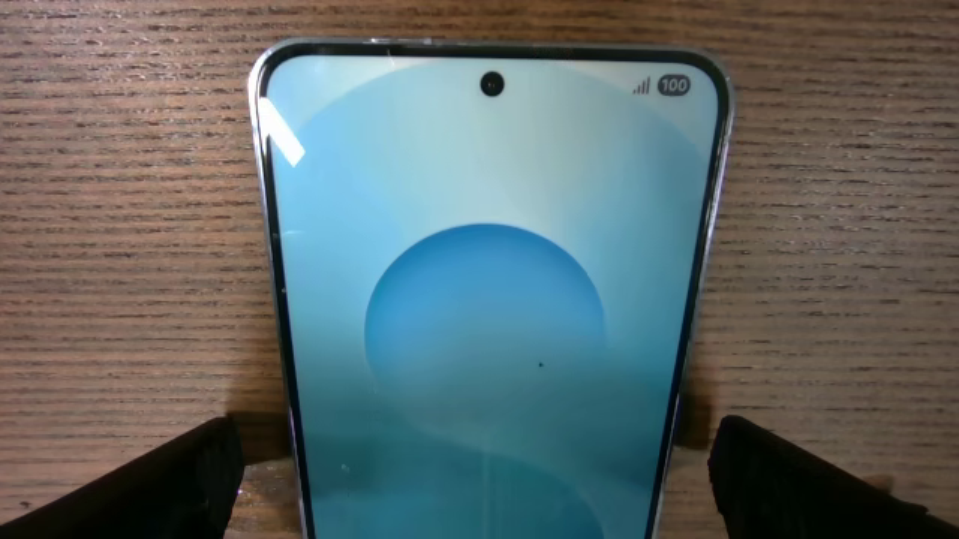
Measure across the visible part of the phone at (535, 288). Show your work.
Physical span ≈ 7.2 cm
Opposite edges: (274, 288), (699, 288)
Span in the image = 699 - 274 = 425 px
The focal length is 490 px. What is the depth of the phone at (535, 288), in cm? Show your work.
Depth = focal length · physical span / span in the image = 490 · 7.2 / 425 = 8.3 cm
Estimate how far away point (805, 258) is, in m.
0.090
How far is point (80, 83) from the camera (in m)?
0.077
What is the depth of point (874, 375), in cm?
9.8
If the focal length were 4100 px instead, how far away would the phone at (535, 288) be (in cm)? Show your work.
Depth = focal length · physical span / span in the image = 4100 · 7.2 / 425 = 69.5 cm
